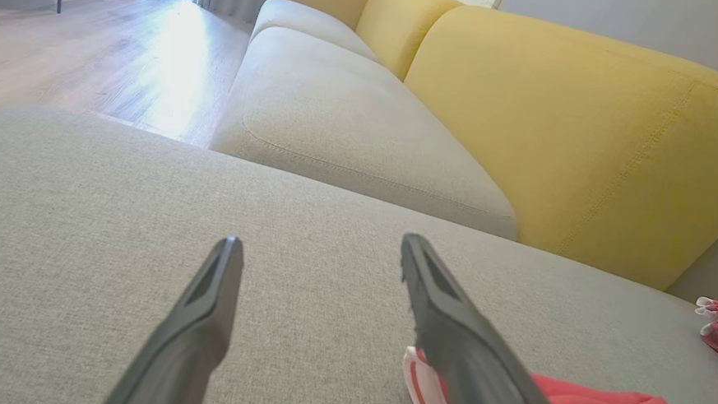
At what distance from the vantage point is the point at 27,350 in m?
0.17

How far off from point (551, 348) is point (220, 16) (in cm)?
351.4

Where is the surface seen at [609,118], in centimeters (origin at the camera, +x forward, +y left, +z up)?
(71.4, -42.0, 14.0)

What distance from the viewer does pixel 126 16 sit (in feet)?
6.91

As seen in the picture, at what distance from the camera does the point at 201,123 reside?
1367 mm

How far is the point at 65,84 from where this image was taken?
3.928 feet

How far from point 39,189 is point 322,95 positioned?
0.62m

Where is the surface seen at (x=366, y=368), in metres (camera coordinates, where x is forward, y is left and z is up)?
(0.242, -0.004, -0.101)

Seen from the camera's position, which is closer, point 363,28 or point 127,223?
point 127,223

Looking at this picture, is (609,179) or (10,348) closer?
(10,348)

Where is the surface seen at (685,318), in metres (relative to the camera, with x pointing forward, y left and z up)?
(0.533, -0.414, -0.149)

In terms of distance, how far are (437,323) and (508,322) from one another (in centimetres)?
29.3

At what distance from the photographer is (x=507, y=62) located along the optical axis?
103.8cm

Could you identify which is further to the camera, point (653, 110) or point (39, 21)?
point (39, 21)

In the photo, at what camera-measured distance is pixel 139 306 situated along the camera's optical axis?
215 mm

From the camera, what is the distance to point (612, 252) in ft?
2.46

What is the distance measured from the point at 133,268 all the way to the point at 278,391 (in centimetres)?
11.7

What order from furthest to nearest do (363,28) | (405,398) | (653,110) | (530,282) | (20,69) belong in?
1. (363,28)
2. (20,69)
3. (653,110)
4. (530,282)
5. (405,398)

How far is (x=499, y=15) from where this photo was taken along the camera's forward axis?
126.1cm

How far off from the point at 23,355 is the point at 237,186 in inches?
8.96

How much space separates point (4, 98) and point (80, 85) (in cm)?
25.7

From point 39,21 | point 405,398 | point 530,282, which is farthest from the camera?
point 39,21

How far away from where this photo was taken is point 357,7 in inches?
104.14
